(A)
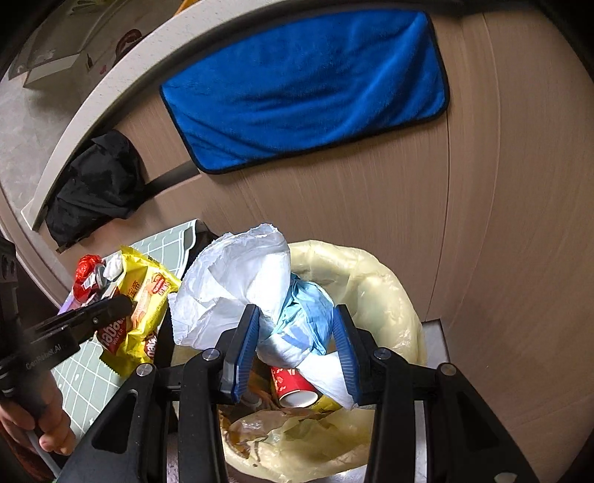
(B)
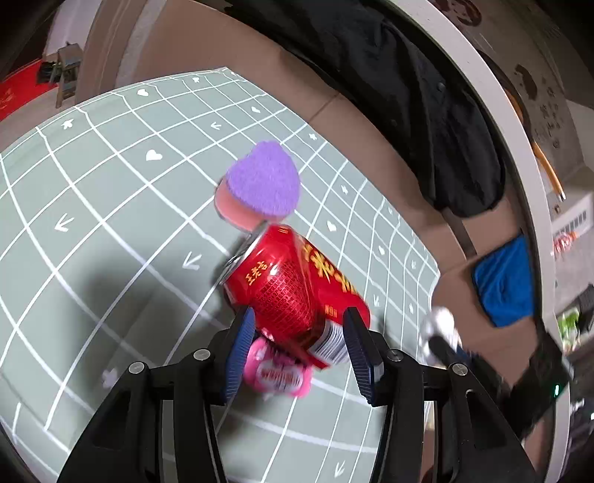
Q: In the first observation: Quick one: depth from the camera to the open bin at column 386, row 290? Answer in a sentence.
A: The range from the camera to the open bin at column 386, row 290 is 179 millimetres.
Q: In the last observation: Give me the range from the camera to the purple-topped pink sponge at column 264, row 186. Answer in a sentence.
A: The picture puts the purple-topped pink sponge at column 264, row 186 at a depth of 183 millimetres.
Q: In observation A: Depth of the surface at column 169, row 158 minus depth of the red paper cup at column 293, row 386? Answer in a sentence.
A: The front-to-back separation from the red paper cup at column 293, row 386 back to the surface at column 169, row 158 is 52 millimetres.
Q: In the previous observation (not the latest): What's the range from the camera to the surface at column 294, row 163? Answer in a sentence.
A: The distance from the camera to the surface at column 294, row 163 comes out to 290 millimetres.
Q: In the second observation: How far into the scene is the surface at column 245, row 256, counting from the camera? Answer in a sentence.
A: The z-distance from the camera to the surface at column 245, row 256 is 120 millimetres.
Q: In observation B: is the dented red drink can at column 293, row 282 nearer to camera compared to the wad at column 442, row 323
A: Yes.
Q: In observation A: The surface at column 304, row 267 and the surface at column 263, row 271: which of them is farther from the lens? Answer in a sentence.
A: Of the surface at column 304, row 267 and the surface at column 263, row 271, the one sitting further away is the surface at column 304, row 267.
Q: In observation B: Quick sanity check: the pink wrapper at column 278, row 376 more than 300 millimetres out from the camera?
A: No.
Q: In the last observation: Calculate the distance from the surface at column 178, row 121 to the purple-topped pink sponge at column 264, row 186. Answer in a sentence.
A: The distance from the surface at column 178, row 121 to the purple-topped pink sponge at column 264, row 186 is 129 millimetres.
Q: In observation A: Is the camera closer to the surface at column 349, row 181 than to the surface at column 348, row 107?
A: No.
